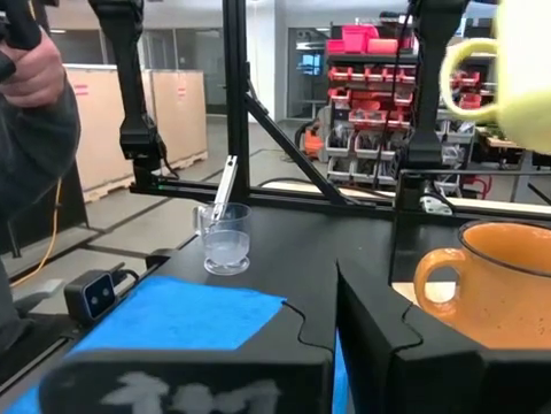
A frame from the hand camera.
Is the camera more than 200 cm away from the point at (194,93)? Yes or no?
Yes
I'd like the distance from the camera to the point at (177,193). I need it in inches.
33.3
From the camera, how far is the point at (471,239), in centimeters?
33.5
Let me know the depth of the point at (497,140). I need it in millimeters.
1989
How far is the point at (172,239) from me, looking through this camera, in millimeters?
2320
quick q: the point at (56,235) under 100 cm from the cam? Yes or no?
No
